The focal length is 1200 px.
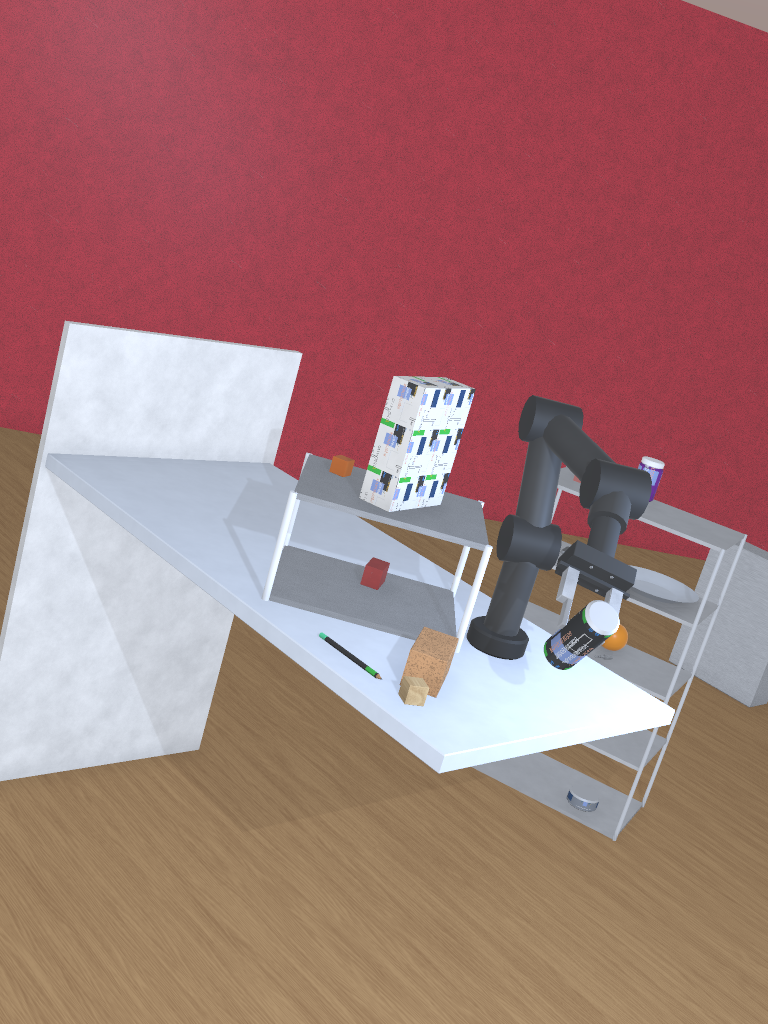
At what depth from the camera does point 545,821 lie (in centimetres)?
314.3

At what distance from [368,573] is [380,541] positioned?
0.323 meters

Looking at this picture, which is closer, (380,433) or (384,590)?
(380,433)

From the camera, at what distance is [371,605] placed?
6.727 ft

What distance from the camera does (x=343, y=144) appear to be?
16.743 ft

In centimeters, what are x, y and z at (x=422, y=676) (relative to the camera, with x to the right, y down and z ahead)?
(5.7, 24.4, 178.1)

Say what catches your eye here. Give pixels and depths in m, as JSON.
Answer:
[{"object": "block", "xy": [413, 691], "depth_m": 1.729}]

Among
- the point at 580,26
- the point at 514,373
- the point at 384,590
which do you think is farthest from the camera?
the point at 514,373

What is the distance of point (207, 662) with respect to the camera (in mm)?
2904

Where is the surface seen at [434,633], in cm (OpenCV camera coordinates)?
(7.9, 18.9, 186.5)

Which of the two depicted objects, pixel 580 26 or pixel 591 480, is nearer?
pixel 591 480

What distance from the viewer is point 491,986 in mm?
2425

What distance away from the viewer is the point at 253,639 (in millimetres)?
3737

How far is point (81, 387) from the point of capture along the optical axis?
2385 mm

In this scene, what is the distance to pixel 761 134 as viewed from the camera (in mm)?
5598

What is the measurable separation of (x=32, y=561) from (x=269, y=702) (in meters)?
1.066

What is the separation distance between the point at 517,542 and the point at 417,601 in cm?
26.0

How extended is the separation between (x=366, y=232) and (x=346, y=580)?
3.401m
